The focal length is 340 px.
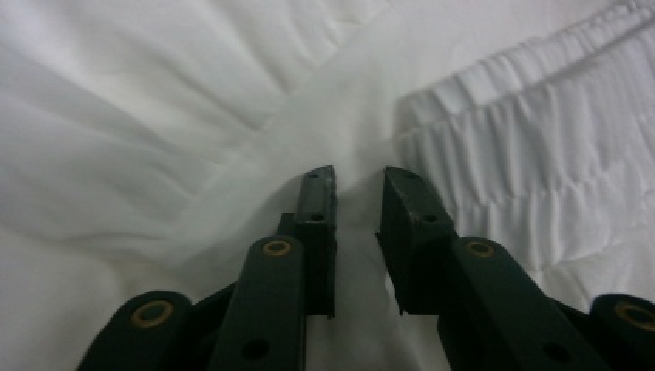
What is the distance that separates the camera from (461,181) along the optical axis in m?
0.12

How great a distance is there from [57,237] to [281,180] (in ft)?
0.21

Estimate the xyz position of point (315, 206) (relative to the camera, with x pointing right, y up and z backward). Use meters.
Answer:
(-0.003, -0.006, -0.086)

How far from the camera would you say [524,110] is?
13.7 cm

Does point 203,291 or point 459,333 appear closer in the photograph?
point 459,333

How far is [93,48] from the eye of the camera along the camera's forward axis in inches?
5.06

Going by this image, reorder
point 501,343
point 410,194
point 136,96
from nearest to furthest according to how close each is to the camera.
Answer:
point 501,343
point 410,194
point 136,96

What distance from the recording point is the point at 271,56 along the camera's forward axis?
0.428 ft

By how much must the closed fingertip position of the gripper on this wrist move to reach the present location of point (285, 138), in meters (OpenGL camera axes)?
(-0.024, 0.022, 0.001)

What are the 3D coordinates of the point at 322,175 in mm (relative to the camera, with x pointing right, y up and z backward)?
(-1, 3, -99)

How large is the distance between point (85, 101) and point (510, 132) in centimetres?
16.1

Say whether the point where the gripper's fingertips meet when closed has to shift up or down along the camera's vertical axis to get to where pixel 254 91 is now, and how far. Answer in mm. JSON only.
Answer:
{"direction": "up", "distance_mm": 39}

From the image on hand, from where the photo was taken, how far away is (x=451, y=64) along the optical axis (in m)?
0.14

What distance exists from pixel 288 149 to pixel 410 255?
54 mm

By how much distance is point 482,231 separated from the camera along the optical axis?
129 millimetres

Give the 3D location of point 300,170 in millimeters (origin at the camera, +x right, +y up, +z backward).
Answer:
(-8, 5, -108)

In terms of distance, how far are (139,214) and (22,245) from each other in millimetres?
29

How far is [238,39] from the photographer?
13.7 cm

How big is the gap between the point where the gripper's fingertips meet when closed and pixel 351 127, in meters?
0.03

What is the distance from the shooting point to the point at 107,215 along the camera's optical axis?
0.315ft

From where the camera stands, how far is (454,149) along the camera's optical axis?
0.406 feet

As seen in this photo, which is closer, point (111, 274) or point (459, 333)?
point (459, 333)

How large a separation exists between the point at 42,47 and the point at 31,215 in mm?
66

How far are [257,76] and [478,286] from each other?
0.10 m

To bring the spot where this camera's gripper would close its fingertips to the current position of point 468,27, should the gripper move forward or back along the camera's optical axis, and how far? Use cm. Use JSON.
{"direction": "forward", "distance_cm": 3.6}

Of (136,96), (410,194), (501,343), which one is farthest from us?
(136,96)

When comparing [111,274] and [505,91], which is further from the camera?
[505,91]
